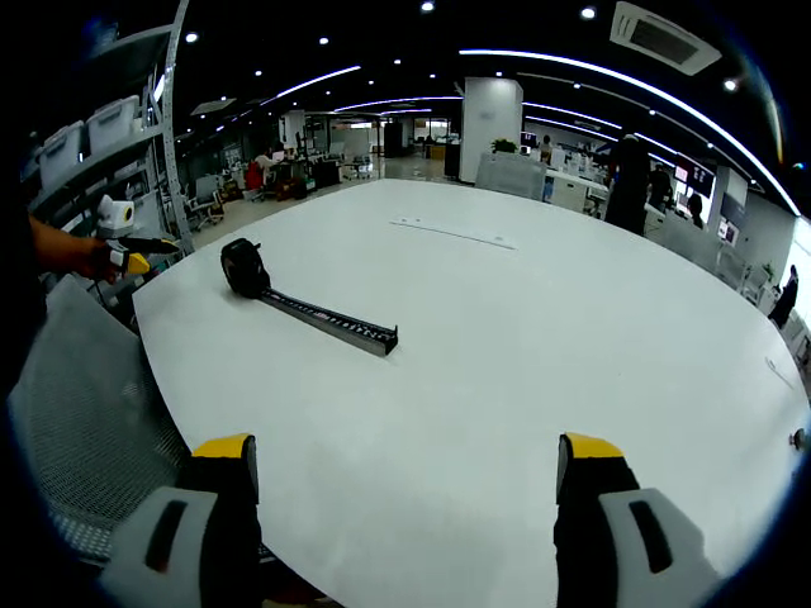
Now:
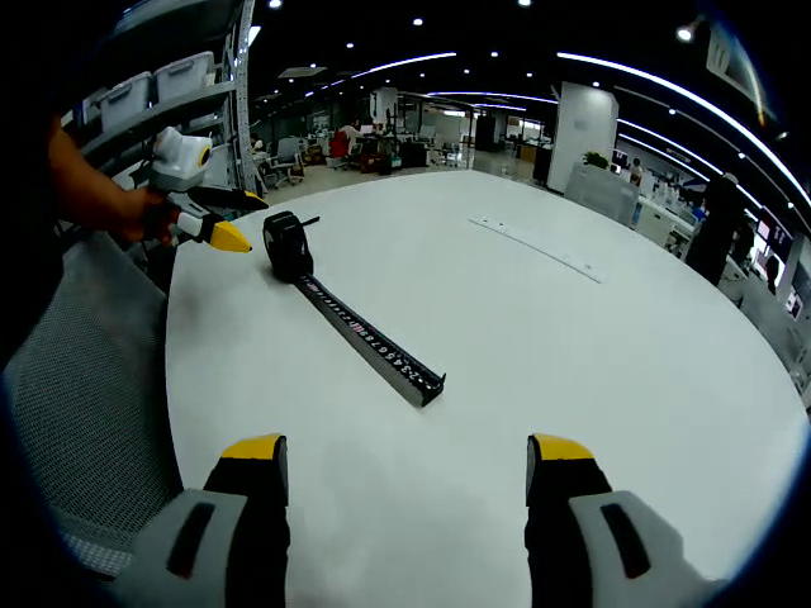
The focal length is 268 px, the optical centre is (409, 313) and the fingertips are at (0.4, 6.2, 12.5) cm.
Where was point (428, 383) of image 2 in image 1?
[386, 336]
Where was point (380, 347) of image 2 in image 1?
[343, 323]
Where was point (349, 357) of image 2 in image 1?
[320, 340]
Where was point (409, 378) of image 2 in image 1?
[371, 337]
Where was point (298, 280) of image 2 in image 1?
[260, 294]
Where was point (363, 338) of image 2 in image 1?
[328, 322]
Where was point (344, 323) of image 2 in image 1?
[309, 316]
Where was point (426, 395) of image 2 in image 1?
[387, 345]
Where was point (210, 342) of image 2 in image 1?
[196, 356]
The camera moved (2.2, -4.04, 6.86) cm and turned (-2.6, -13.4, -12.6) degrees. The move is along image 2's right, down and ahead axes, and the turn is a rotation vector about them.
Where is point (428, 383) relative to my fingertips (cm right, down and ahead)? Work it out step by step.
In image 1: (386, 336)
Lens distortion: small
With the camera's turn undone = (386, 336) rotated by (2.6, 13.4, 12.6) degrees = (445, 325)
Parallax in y = 325 - 383 = -58 px
Pixels from centre = 325 - 313 = 12 px
Depth = (focal length * move down - pixels from centre * move ahead) / parallax = (268 * (-4.04) - 12 * 6.86) / (-58) = (-1082.72 - 82.32) / (-58) = -1165.04 / (-58) = 20.1 cm
Right of the camera = (x - centre x) * depth / focal length = (428 - 409) * 20.1 / 268 = 1.4 cm
Down from the camera = (y - centre y) * depth / focal length = (383 - 313) * 20.1 / 268 = 5.2 cm
Offset = (right, down, depth) - fingertips = (1.4, 5.2, 20.1) - (0.4, 6.2, 12.5) = (1.0, -1.0, 7.6) cm
Would closing now pinch that exact spot? no
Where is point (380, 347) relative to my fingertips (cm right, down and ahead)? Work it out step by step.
In image 1: (343, 323)
Lens distortion: small
With the camera's turn undone = (343, 323) rotated by (2.6, 13.4, 12.6) degrees = (407, 303)
Parallax in y = 303 - 347 = -44 px
Pixels from centre = 303 - 313 = -10 px
Depth = (focal length * move down - pixels from centre * move ahead) / parallax = (268 * (-4.04) - (-10) * 6.86) / (-44) = (-1082.72 - (-68.6)) / (-44) = -1014.12 / (-44) = 23.0 cm
Right of the camera = (x - centre x) * depth / focal length = (380 - 409) * 23.0 / 268 = -2.5 cm
Down from the camera = (y - centre y) * depth / focal length = (347 - 313) * 23.0 / 268 = 2.9 cm
Offset = (right, down, depth) - fingertips = (-2.5, 2.9, 23.0) - (0.4, 6.2, 12.5) = (-2.9, -3.3, 10.5) cm
Would closing now pinch that exact spot? no
